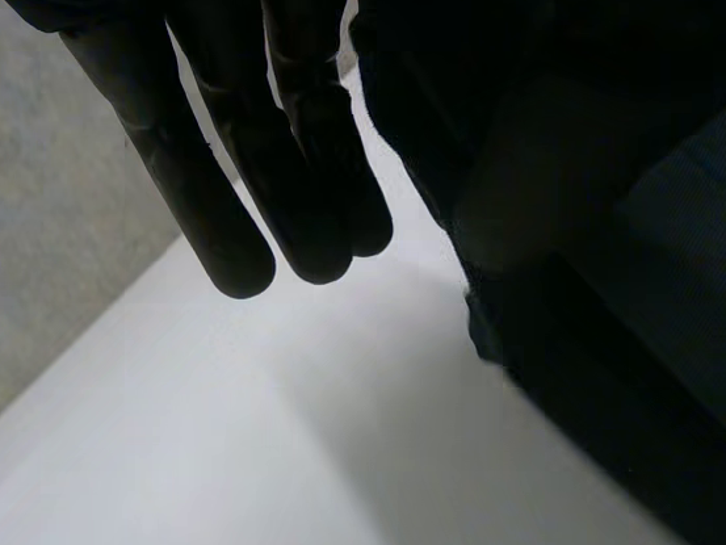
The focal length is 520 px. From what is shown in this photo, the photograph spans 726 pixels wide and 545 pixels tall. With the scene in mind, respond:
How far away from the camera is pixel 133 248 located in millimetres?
562

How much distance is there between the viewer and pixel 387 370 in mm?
230

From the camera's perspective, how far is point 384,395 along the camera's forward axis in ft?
0.726

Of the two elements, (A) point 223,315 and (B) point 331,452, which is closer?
(B) point 331,452

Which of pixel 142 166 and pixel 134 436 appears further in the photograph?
pixel 142 166

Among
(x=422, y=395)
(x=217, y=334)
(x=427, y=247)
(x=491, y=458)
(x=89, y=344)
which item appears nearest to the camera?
(x=491, y=458)

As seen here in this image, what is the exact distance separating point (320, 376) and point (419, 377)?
60 millimetres

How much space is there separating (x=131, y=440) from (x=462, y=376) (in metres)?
0.233

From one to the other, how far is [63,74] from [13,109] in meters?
0.055

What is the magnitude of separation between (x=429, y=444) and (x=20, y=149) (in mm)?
496

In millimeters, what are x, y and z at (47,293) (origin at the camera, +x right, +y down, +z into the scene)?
(-323, 22, 534)

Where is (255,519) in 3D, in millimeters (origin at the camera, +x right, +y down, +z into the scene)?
(-45, 104, 215)

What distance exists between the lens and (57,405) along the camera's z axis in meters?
0.456

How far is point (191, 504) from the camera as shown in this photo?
0.812 ft

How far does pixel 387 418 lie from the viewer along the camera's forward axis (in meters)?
0.211

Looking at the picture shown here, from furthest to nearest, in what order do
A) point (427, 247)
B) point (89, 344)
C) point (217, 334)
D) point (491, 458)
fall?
point (89, 344) → point (217, 334) → point (427, 247) → point (491, 458)

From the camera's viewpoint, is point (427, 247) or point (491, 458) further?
point (427, 247)

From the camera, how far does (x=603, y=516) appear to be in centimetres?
14.0

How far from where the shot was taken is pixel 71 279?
1.777 feet

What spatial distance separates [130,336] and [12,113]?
0.777 ft

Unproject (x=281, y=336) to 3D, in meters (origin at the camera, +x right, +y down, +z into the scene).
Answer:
(-0.048, 0.038, 0.304)

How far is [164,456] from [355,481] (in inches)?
5.73

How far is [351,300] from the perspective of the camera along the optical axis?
28.9 centimetres
